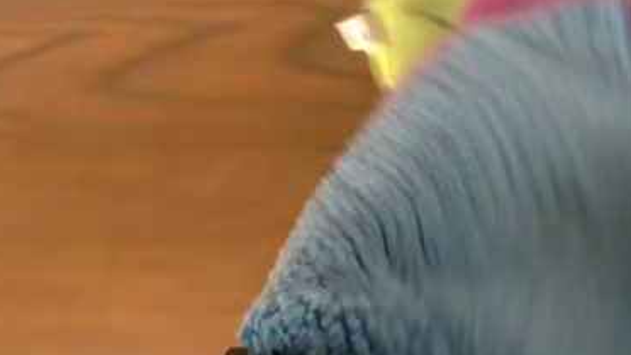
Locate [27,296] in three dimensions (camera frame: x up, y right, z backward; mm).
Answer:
(-75, -183, -330)

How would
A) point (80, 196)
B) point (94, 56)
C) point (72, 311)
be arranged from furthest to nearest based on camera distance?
point (94, 56), point (80, 196), point (72, 311)

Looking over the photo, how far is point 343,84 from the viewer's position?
35.0 centimetres

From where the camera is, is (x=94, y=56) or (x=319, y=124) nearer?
(x=319, y=124)

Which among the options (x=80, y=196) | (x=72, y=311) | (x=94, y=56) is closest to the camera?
(x=72, y=311)

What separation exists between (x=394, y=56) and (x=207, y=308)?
0.610ft

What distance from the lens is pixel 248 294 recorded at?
316 millimetres

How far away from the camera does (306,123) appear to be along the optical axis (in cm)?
34.5

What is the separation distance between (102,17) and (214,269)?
20.7 cm

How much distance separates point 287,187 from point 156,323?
112 millimetres

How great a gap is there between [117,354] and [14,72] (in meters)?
0.221

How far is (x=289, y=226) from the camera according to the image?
32.6cm

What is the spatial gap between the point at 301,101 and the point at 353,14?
6.9 cm

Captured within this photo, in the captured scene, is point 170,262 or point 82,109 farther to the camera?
point 82,109

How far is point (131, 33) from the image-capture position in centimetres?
38.2

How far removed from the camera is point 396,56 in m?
0.338

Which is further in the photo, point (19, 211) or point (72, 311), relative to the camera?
point (19, 211)

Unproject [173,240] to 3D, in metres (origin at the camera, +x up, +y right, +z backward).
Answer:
(-0.039, -0.087, -0.331)

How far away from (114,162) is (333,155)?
0.144 m

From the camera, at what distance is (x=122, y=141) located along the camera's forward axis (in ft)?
1.168

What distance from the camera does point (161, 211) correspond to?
0.338 metres

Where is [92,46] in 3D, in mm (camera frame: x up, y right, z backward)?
(94, -161, -382)

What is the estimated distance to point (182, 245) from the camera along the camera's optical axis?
32.9cm
